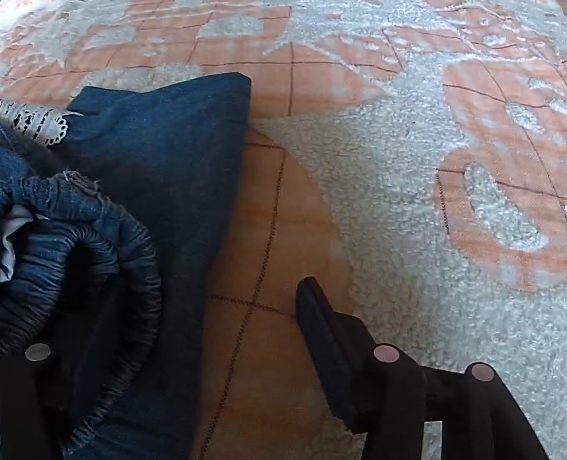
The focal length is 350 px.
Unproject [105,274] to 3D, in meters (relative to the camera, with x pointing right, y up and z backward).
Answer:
(-0.054, -0.015, -0.097)

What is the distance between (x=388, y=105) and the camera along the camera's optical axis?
184 millimetres

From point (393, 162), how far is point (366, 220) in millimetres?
37

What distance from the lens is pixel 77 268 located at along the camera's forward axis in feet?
0.314

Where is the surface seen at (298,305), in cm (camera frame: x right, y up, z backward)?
(0.6, -2.5, -11.6)

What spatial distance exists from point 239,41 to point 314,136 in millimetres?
124

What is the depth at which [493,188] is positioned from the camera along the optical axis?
0.148m

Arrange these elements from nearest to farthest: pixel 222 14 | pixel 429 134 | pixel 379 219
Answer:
pixel 379 219
pixel 429 134
pixel 222 14

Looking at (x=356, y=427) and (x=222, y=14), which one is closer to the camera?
(x=356, y=427)

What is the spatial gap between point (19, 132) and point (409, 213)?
19.8cm

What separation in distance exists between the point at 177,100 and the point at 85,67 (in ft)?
0.523

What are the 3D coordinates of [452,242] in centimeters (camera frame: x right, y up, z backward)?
(7.1, -0.6, -13.5)

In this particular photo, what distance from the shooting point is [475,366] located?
2.98 inches

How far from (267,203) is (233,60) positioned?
128 mm

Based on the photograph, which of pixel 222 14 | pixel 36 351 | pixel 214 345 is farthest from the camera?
pixel 222 14

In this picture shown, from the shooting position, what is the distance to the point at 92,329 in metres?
0.074

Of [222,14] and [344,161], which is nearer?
[344,161]

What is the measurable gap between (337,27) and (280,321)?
0.230m

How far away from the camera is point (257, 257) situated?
0.448 ft

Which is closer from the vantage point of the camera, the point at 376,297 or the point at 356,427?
the point at 356,427

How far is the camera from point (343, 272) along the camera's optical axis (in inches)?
5.16

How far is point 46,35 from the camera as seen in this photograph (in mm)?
307

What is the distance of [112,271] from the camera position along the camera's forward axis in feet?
0.321
